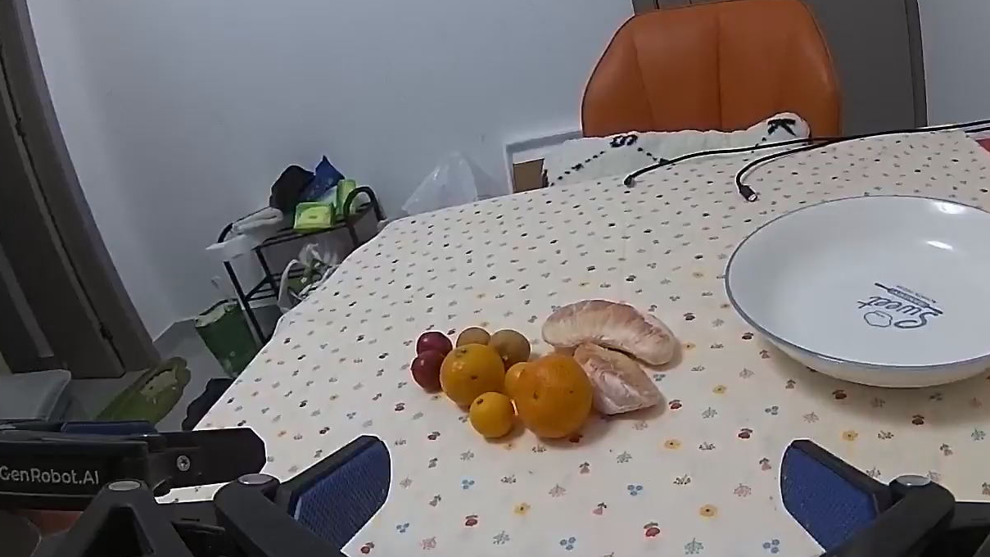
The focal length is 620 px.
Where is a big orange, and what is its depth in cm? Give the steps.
Position in the image: (553, 392)
Endpoints: (540, 359), (566, 436)
Size in pixels = sqrt((566 - 540)**2 + (436 - 359)**2) = 81 px
Real size ~ 4.1 cm
Distance from the camera = focal length * real size / size in pixels = 620 * 4.1 / 81 = 31.4 cm
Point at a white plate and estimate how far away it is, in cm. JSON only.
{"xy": [876, 289], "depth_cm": 35.7}
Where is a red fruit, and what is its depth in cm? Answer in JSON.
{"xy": [431, 341], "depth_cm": 39.9}
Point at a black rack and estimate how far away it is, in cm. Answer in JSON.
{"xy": [294, 237], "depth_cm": 192.1}
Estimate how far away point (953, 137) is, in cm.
57.2
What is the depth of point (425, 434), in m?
0.344
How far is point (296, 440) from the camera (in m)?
0.364
